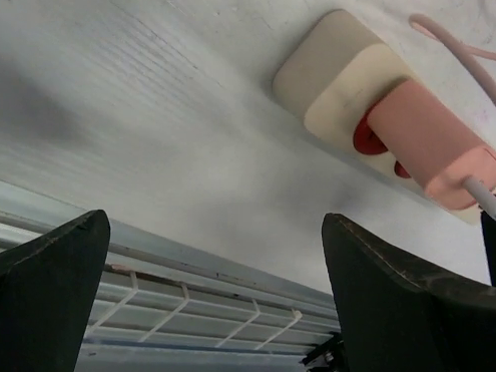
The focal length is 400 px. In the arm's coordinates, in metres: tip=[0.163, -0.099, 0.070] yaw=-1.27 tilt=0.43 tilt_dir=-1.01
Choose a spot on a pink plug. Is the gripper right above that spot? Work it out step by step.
Pink plug: pixel (426, 141)
Going straight down, the gripper lands at: (173, 142)
Offset right in the image: about 0.081 m
Offset up in the image: about 0.024 m
Image right, in the arm's axes = (cos(yaw), sin(yaw)) = (cos(-1.27), sin(-1.27)) = (0.296, -0.955)
Image up, in the arm's axes = (-sin(yaw), cos(yaw)) = (0.955, 0.296)
Move = offset right * image right + offset up * image up = 0.081 * (0.296, -0.955) + 0.024 * (0.955, 0.296) = (0.047, -0.070) m
Target = tip + move = (0.163, -0.099) + (0.047, -0.070) = (0.210, -0.169) m
Distance to move = sqrt(0.047^2 + (-0.070)^2) = 0.084 m
Lined up (within 0.02 m)? 0.084 >= 0.02, so no
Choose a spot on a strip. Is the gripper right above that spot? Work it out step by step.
Strip: pixel (331, 68)
Going straight down, the gripper lands at: (173, 142)
Offset right in the image: about 0.060 m
Offset up in the image: about 0.040 m
Image right, in the arm's axes = (cos(yaw), sin(yaw)) = (cos(-1.27), sin(-1.27)) = (0.296, -0.955)
Image up, in the arm's axes = (-sin(yaw), cos(yaw)) = (0.955, 0.296)
Move = offset right * image right + offset up * image up = 0.060 * (0.296, -0.955) + 0.040 * (0.955, 0.296) = (0.056, -0.045) m
Target = tip + move = (0.163, -0.099) + (0.056, -0.045) = (0.219, -0.144) m
Distance to move = sqrt(0.056^2 + (-0.045)^2) = 0.072 m
Lined up (within 0.02 m)? 0.072 >= 0.02, so no
